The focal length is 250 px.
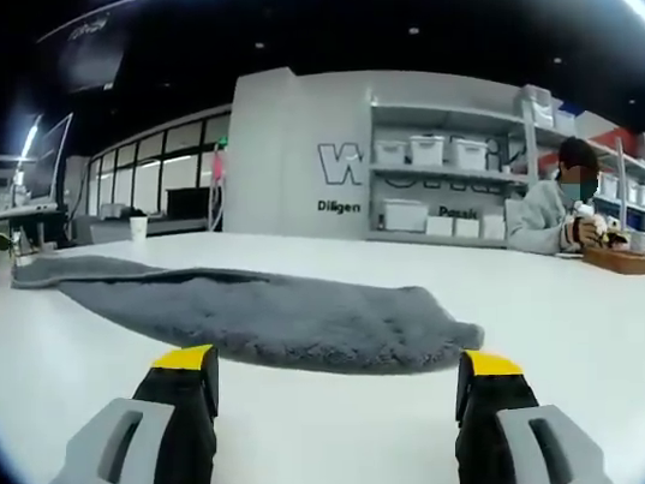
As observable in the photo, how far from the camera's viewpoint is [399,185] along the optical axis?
8.192 feet

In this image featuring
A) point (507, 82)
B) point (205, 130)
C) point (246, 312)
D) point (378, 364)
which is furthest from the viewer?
point (205, 130)

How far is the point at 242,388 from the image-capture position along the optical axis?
13.8 centimetres

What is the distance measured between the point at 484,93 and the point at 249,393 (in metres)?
3.309

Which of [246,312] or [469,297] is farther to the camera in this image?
[469,297]

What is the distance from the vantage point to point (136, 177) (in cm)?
407.4

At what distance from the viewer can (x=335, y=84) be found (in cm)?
254.7

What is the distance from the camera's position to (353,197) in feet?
8.678

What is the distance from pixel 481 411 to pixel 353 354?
0.395 ft

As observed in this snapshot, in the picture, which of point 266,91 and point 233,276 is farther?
point 266,91

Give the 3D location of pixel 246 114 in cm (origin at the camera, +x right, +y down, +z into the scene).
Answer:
(-91.6, -151.7, 267.0)

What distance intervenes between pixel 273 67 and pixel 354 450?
3318mm

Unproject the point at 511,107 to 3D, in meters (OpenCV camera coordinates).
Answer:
(2.201, -1.575, 2.046)

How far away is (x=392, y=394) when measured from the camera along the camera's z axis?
0.137 metres

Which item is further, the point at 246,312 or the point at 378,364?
the point at 246,312

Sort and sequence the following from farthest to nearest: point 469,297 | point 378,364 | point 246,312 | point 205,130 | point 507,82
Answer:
point 205,130, point 507,82, point 469,297, point 246,312, point 378,364

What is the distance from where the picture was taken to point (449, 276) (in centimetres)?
43.5

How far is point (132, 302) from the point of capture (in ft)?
0.740

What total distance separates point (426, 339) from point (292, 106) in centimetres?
303.6

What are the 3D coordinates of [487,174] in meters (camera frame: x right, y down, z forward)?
(1.331, -0.542, 1.695)

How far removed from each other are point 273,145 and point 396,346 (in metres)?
2.815

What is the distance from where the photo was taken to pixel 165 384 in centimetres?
7.0

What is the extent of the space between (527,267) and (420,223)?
5.496ft
